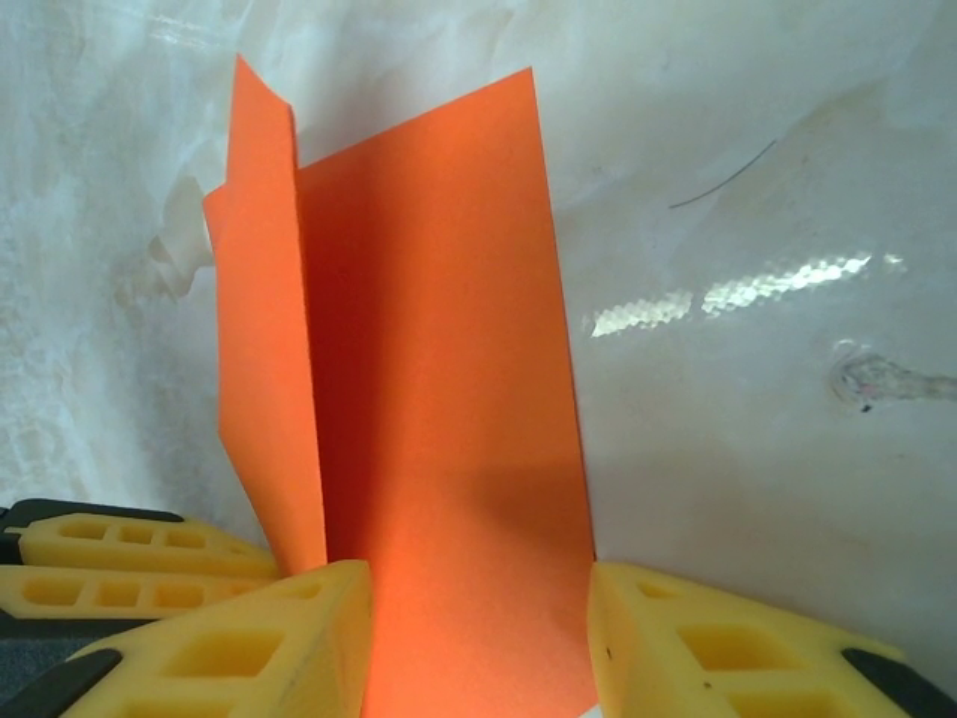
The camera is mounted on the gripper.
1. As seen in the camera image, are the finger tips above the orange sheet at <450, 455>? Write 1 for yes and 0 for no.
0.
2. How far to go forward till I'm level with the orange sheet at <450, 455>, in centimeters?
2.1cm.
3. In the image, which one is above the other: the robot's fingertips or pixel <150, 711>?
The robot's fingertips.
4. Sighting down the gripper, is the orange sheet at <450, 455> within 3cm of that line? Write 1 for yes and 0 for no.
1
